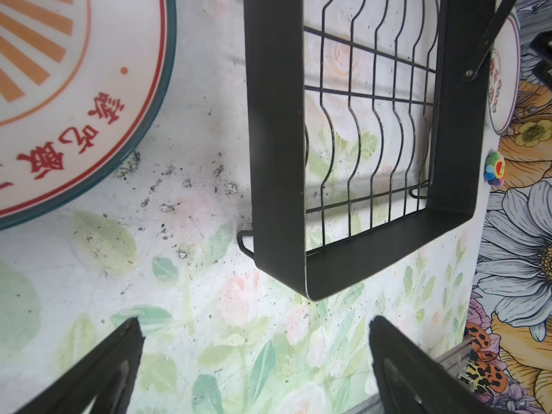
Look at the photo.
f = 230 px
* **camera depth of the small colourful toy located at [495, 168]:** 53.6 cm
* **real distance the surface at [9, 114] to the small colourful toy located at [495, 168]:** 73.5 cm
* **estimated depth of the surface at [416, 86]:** 29.4 cm
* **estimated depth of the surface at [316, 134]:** 21.2 cm
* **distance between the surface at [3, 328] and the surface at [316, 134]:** 23.4 cm
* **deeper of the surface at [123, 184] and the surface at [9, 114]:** the surface at [123, 184]
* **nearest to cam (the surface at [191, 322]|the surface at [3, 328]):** the surface at [3, 328]
